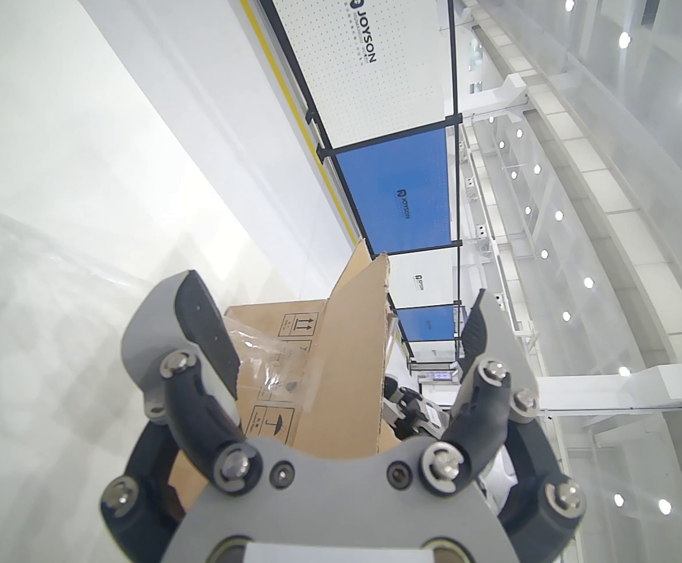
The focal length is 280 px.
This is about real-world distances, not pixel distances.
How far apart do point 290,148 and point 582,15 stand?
954.8cm

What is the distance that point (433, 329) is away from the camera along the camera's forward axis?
16.701 feet

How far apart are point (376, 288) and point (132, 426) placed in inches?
10.95

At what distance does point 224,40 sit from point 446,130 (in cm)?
162.5

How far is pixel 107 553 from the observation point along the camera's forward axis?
228mm

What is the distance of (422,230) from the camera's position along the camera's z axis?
306.3 centimetres

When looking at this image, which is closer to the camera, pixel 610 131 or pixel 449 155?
pixel 449 155

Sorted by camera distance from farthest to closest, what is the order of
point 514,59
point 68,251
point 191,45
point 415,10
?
1. point 514,59
2. point 415,10
3. point 191,45
4. point 68,251

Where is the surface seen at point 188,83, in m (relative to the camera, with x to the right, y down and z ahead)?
(-0.634, -0.818, 1.105)

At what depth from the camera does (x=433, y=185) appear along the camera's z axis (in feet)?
8.418

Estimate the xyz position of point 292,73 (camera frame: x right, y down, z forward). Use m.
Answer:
(-0.360, -1.531, 1.990)

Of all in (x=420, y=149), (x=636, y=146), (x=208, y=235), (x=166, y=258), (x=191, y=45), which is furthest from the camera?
(x=636, y=146)

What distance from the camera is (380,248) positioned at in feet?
11.185

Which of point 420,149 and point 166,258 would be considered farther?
point 420,149

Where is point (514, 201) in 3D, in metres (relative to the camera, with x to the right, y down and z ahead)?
(5.694, -2.633, 8.955)

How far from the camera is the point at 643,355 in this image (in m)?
5.875

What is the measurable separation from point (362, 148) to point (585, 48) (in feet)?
28.882

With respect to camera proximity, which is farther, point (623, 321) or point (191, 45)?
point (623, 321)

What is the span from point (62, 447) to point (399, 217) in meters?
2.970

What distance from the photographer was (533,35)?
7.820 metres

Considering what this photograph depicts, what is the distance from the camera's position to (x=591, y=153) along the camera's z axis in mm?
7032

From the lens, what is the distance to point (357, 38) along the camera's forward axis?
1.698 meters

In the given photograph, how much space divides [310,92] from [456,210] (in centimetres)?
173.7
